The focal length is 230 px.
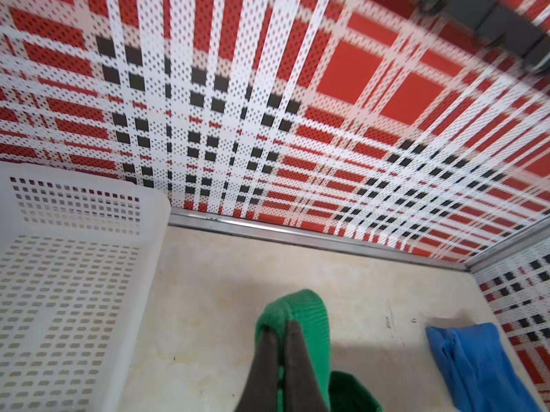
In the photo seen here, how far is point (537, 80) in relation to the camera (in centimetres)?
33.1

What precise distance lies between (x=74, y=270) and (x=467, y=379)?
0.730m

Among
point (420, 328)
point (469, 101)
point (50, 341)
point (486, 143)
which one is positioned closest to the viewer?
point (50, 341)

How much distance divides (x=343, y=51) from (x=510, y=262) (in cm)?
77.1

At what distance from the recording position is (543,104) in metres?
0.360

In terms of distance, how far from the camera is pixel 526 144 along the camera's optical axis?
1.381 ft

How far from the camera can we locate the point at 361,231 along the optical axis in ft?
2.109

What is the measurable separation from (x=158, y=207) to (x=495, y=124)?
22.68 inches

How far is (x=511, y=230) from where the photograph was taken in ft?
2.061

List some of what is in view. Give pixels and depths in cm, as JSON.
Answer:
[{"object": "white perforated plastic basket", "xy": [52, 171], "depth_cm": 33.1}]

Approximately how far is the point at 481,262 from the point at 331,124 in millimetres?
699

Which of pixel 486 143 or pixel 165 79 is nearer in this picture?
pixel 165 79

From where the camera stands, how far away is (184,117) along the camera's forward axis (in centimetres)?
36.2

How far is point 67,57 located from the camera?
28.9cm

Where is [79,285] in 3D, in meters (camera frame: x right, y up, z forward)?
(-0.293, -0.111, 0.354)

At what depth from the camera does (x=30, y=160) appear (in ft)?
1.306

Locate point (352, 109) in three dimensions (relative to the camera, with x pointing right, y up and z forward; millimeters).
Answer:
(122, 144, 364)

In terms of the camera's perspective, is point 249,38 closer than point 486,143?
Yes
